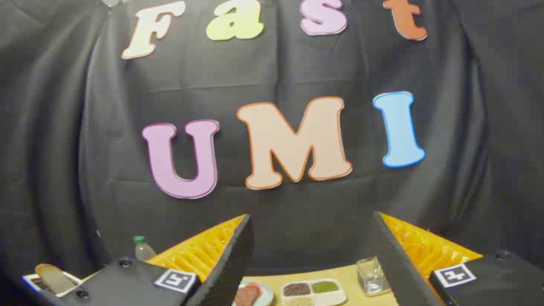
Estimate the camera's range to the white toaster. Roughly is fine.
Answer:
I don't see any white toaster in this image.
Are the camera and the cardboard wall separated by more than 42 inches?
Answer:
This image doesn't seem to have a cardboard wall in it.
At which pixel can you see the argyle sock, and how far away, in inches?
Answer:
I don't see any argyle sock in this image.
